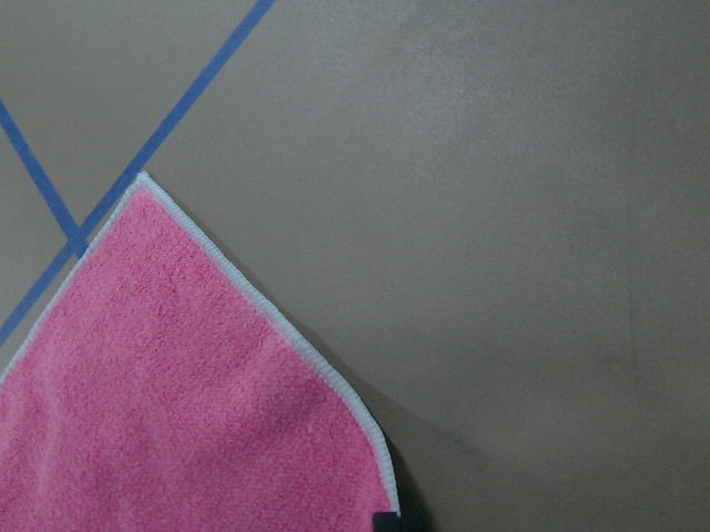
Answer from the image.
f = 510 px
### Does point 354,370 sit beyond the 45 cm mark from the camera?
no

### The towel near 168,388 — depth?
23.5 cm

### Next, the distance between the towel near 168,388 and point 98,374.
4.7 cm

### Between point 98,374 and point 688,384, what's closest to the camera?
point 688,384

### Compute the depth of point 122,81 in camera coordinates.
30.4 cm

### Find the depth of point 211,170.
25.7 cm

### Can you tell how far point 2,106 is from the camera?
35.6 cm

